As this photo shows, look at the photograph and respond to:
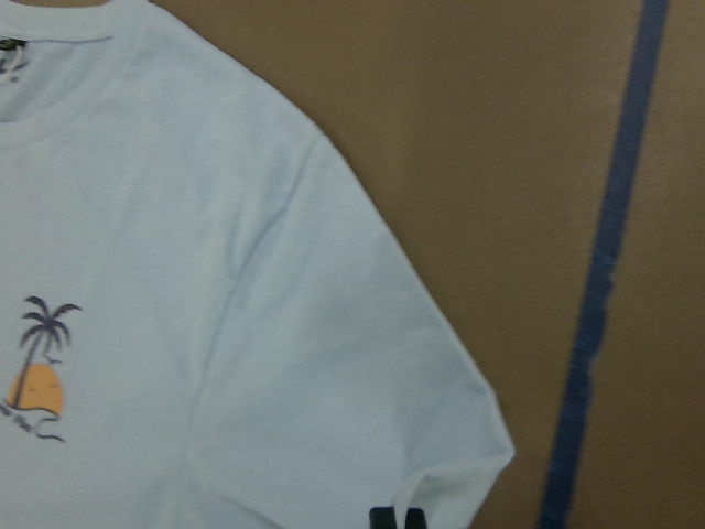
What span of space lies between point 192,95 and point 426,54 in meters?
0.13

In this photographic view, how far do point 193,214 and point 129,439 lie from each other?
112 millimetres

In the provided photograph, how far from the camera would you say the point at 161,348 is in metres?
0.25

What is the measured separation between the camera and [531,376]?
0.20 m

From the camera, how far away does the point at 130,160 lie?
28.0 centimetres

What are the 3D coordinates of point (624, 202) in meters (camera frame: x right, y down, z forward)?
(0.110, -0.025, 0.207)

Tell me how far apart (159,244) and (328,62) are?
5.01 inches

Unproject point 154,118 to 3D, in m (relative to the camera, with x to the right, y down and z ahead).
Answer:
(-0.110, -0.080, 0.281)

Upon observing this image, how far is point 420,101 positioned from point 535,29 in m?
0.06

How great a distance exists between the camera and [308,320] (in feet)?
0.76

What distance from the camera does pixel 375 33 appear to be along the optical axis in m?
0.26

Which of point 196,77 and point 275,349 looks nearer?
point 275,349

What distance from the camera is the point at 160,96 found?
283 millimetres

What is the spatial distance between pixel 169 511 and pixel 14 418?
0.335 feet

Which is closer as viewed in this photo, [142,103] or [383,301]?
[383,301]

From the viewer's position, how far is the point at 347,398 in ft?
0.72

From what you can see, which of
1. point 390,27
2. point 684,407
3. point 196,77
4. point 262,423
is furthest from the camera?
point 196,77

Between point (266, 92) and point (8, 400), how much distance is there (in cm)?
21.0

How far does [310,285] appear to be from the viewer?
236mm

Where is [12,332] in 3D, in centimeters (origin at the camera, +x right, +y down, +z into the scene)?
(-18.4, 3.7, 27.4)

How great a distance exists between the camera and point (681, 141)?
206 mm

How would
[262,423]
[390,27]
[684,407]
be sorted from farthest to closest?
1. [390,27]
2. [262,423]
3. [684,407]

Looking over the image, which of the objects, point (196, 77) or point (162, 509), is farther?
point (196, 77)
